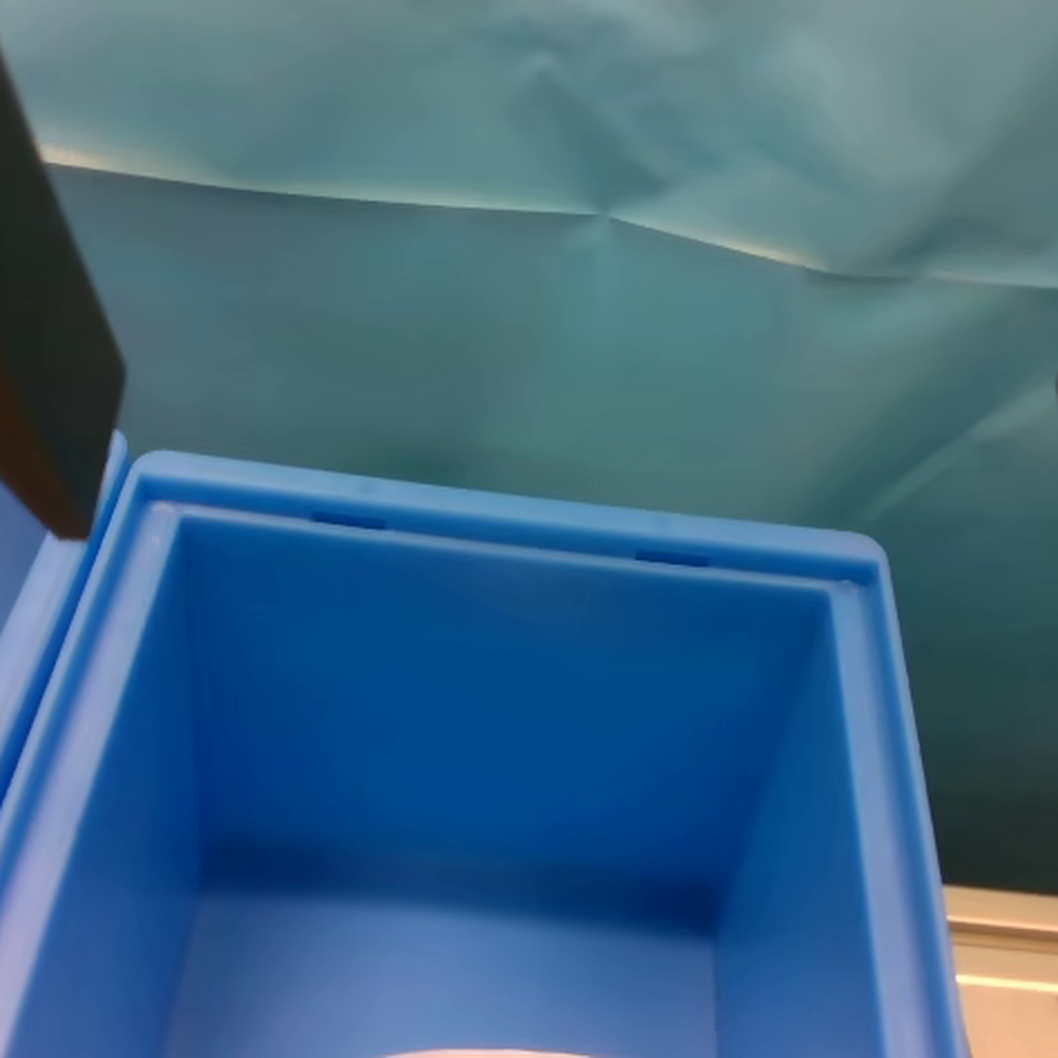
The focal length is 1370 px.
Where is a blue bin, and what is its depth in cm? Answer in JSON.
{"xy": [400, 768], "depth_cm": 33.5}
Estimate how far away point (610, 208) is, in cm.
41.8
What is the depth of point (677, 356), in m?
0.456
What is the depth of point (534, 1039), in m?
0.337
